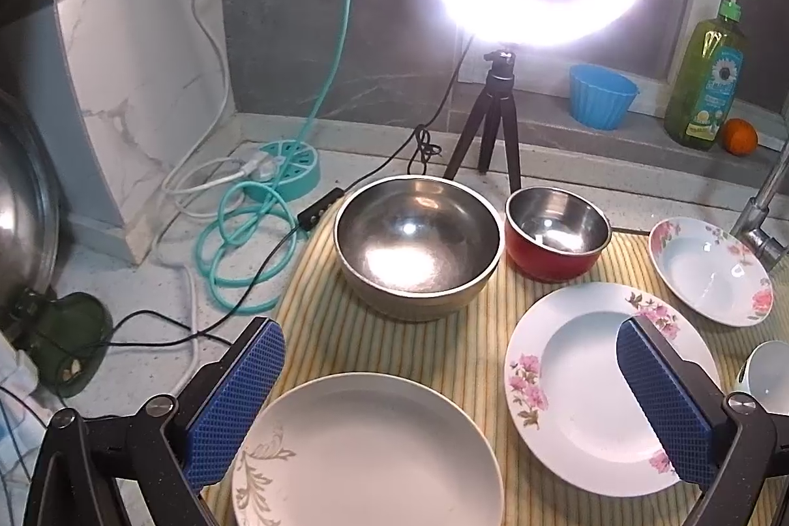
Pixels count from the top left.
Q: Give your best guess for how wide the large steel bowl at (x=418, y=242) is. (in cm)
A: 14.0cm
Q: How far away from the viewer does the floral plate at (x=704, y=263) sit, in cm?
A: 43.1cm
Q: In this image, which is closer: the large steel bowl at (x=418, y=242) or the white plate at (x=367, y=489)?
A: the white plate
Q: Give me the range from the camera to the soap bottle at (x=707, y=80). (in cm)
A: 49.2cm
